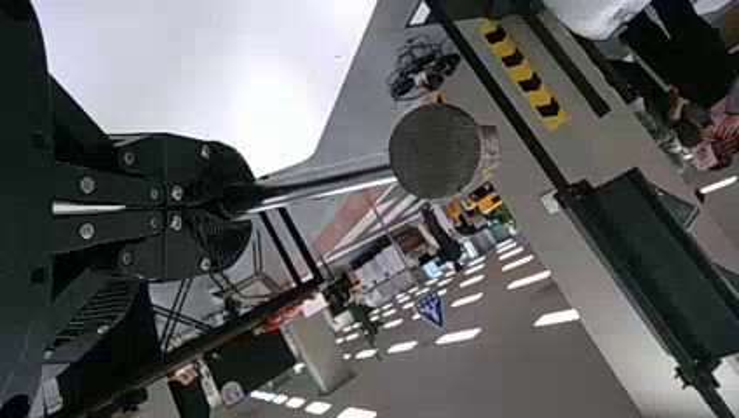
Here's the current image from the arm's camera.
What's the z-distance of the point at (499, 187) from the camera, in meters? 2.647
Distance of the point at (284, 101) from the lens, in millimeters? 587
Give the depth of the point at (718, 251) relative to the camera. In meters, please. 2.239
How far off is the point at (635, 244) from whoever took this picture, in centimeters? 143.2
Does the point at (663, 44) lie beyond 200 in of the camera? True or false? false
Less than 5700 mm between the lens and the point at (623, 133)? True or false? true
